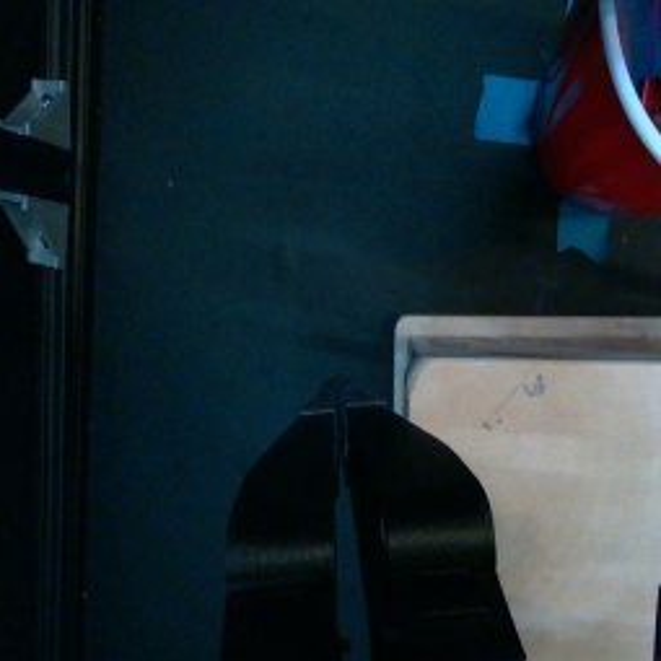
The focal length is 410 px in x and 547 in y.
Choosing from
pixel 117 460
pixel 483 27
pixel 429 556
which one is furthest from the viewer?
pixel 117 460

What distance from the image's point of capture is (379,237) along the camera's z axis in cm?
25.7

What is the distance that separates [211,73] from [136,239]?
96mm

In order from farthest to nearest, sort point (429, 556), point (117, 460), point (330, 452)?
point (117, 460)
point (330, 452)
point (429, 556)

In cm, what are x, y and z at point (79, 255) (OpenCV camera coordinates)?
(-16.9, -3.8, 27.0)

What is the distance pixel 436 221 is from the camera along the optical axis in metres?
0.25

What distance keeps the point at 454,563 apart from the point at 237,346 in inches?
8.69

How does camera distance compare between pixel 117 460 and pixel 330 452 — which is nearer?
pixel 330 452

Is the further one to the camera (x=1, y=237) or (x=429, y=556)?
(x=1, y=237)

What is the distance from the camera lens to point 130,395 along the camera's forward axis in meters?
0.28

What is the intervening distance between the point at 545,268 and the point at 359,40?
0.15m

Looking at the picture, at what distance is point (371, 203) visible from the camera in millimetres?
256

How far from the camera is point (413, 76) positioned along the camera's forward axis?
24.7cm

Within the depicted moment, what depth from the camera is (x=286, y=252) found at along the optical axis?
0.26 m

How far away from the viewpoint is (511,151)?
0.24 m

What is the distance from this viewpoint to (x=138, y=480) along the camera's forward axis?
0.949ft

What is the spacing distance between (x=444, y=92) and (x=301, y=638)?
0.800 ft

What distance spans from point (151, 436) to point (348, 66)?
0.23 m

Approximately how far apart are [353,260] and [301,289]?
0.119 ft

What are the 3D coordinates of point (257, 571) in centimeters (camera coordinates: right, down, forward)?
(-1.3, 3.1, 6.9)

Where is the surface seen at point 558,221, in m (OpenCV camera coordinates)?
(0.139, -0.050, 0.245)

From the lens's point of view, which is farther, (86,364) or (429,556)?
(86,364)

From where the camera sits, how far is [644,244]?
240 millimetres
